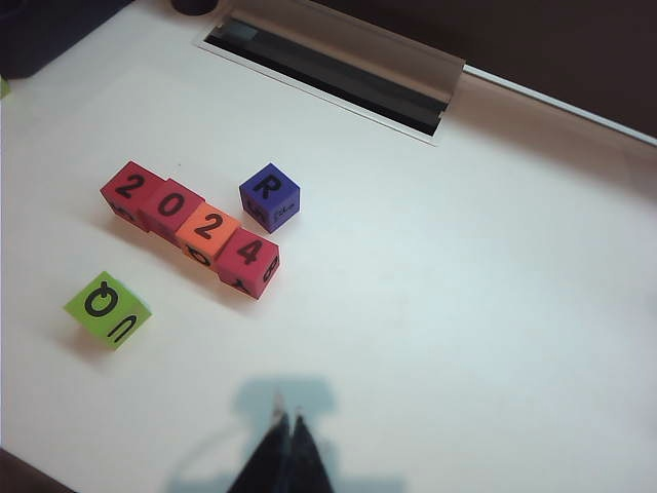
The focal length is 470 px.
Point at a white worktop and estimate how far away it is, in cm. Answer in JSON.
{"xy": [462, 258], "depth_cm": 57.7}
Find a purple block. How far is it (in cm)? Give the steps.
Pixel: (269, 196)
Opposite edges: (253, 175), (288, 218)
Span in the image = √((288 - 253)² + (218 - 175)²) = 55 px
Physical span ≈ 6.6 cm
Distance = focal length × physical span / span in the image = 470 × 6.6 / 55 = 56.4 cm
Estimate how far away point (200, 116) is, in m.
0.64
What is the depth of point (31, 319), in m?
0.50
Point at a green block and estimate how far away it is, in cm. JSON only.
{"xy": [108, 309], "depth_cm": 46.1}
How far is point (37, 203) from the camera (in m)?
0.56
